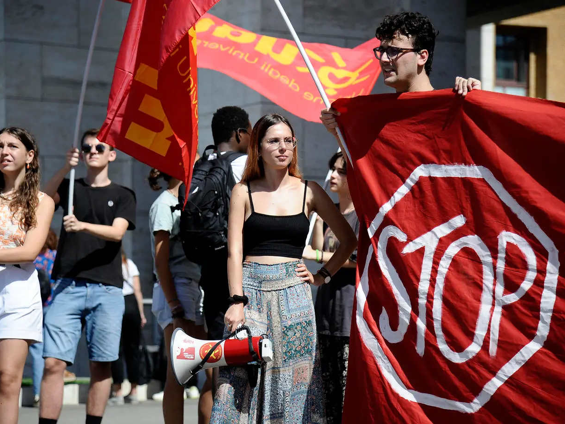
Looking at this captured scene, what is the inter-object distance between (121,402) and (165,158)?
178 inches

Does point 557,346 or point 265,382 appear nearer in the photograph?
point 557,346

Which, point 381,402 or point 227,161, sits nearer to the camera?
point 381,402

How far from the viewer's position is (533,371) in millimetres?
3684

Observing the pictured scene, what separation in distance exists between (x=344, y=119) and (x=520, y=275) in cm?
127

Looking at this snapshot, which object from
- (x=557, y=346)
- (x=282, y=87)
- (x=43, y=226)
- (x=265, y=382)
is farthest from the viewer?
(x=282, y=87)

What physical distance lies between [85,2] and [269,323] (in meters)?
8.07

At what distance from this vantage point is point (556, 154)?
3763 millimetres

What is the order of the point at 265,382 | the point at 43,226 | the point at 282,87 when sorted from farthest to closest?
the point at 282,87 → the point at 43,226 → the point at 265,382

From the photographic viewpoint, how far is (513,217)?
3837 millimetres

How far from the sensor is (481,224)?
393 centimetres

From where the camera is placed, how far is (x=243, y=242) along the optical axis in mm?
4646

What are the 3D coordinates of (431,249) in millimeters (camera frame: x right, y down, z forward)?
(734, 187, 4043)

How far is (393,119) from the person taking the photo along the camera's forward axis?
426 cm

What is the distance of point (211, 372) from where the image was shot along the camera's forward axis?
6030mm

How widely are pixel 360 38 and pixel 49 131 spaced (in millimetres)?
4304

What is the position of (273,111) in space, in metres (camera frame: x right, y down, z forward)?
(-0.10, -1.12, 9.14)

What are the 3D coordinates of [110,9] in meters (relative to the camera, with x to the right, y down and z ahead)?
(-2.46, -2.91, 11.73)

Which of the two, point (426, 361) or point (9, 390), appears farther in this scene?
point (9, 390)

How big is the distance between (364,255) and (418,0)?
19.2 feet

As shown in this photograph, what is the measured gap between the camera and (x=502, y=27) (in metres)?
27.9

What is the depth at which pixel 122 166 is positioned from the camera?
11743 millimetres

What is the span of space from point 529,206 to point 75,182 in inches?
147
